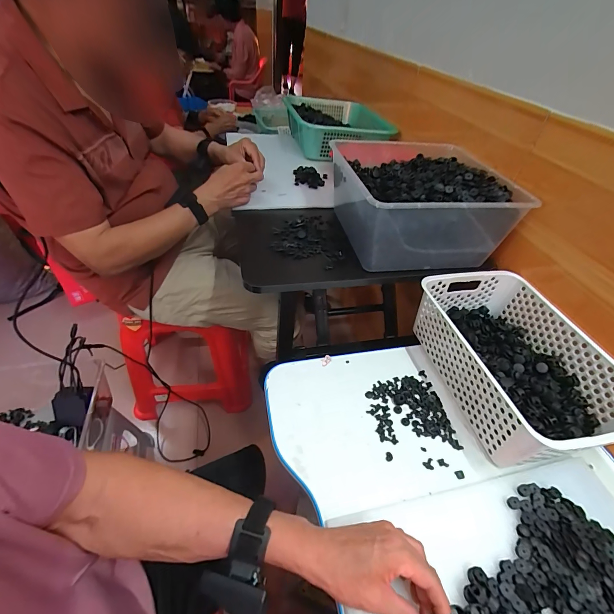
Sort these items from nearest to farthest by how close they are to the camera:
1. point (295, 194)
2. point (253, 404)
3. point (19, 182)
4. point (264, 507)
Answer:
point (264, 507) < point (19, 182) < point (295, 194) < point (253, 404)

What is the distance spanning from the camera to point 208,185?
68.0 cm

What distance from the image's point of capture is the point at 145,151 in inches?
33.51

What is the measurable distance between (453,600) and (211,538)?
10.11 inches

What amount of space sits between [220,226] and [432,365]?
27.63 inches

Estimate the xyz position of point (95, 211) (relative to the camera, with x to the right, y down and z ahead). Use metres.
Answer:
(-0.409, -0.185, 0.620)

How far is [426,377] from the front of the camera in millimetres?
549

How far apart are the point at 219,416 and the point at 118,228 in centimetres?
76.8

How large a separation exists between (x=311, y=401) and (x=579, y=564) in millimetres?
357

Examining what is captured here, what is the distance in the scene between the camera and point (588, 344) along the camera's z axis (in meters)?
0.488

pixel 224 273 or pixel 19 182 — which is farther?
pixel 224 273

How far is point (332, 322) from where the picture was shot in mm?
1581

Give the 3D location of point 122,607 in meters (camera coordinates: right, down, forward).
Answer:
(-0.198, 0.323, 0.345)

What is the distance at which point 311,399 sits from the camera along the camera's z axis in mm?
506

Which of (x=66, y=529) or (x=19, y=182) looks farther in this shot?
(x=19, y=182)

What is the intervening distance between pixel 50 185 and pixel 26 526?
1.766ft

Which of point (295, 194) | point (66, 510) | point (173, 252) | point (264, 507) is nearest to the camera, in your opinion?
point (66, 510)

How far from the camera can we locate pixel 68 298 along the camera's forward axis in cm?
152.2

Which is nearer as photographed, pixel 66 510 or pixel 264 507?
pixel 66 510

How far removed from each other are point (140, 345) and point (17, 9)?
72.3 centimetres

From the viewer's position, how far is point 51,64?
1.810 feet

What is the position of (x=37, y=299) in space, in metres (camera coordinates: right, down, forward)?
(-1.339, -0.039, 1.592)

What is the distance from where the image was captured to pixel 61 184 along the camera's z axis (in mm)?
557
